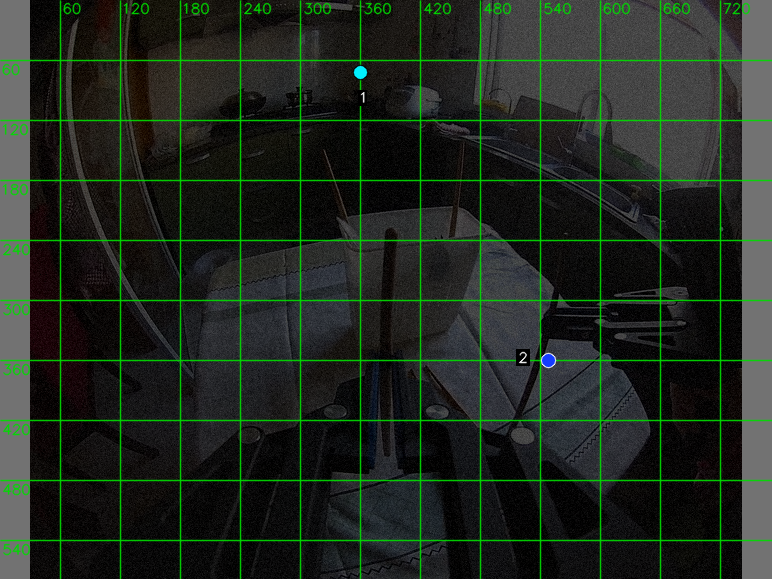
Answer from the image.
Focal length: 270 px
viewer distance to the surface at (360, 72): 173.3 centimetres.
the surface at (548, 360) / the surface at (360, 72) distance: 240.5 centimetres.
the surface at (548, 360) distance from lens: 33.3 centimetres.
